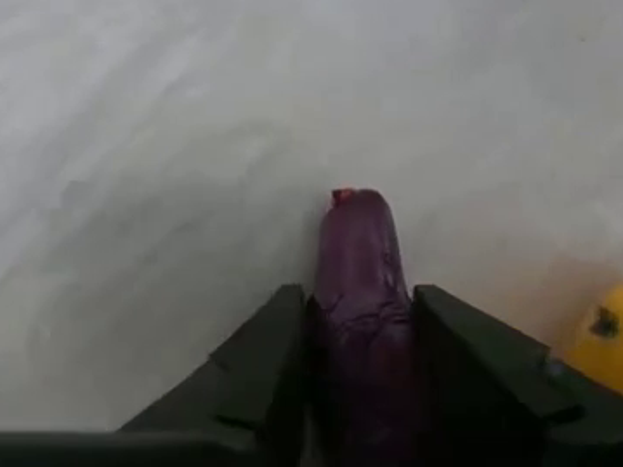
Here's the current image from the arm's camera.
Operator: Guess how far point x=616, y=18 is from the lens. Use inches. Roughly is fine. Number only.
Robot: 5
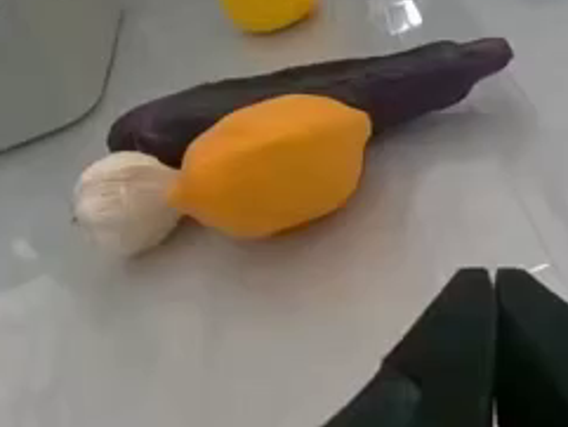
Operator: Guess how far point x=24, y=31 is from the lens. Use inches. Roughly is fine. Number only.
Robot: 17
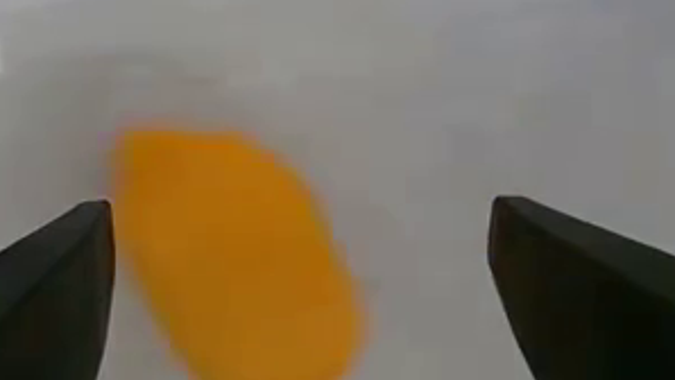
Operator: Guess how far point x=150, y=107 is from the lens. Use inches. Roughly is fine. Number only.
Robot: 7
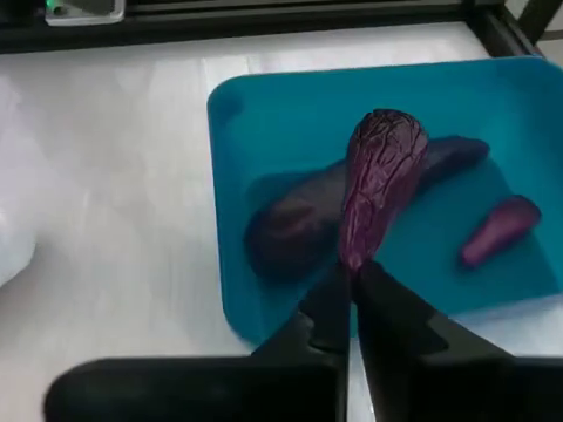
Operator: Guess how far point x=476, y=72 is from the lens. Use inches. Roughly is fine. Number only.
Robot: 8
